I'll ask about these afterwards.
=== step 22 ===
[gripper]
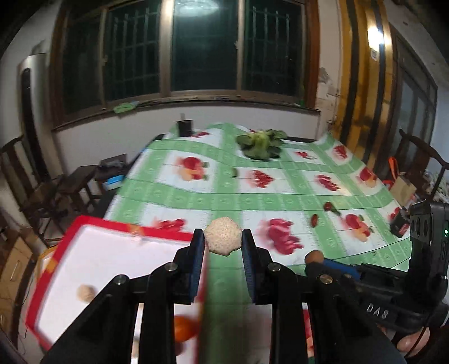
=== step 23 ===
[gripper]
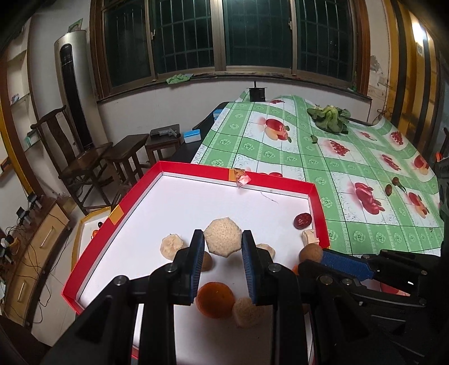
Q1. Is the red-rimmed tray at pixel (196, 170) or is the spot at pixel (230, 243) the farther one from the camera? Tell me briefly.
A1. The red-rimmed tray at pixel (196, 170).

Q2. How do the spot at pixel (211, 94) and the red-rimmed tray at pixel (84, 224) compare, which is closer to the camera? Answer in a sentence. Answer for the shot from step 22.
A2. The red-rimmed tray at pixel (84, 224) sits closer.

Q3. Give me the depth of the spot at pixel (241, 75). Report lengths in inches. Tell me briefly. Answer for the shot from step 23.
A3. Somewhere near 44.7 inches.

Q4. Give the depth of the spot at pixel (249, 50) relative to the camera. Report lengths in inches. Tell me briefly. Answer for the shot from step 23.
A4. 43.9 inches, roughly.

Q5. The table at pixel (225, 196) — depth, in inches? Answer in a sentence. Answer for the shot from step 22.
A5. The table at pixel (225, 196) sits about 15.4 inches away.

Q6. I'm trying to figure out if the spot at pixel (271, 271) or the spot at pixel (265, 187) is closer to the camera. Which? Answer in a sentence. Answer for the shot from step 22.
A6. The spot at pixel (271, 271) is nearer the lens.

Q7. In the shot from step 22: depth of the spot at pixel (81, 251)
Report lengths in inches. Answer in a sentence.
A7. I'd say 8.6 inches.

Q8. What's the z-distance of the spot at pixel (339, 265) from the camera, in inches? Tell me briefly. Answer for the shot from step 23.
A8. Looks like 4.4 inches.

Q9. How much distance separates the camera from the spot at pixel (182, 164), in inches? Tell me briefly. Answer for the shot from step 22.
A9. Roughly 17.4 inches.

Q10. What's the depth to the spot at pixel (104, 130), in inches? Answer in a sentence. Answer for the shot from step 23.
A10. Its depth is about 55.3 inches.

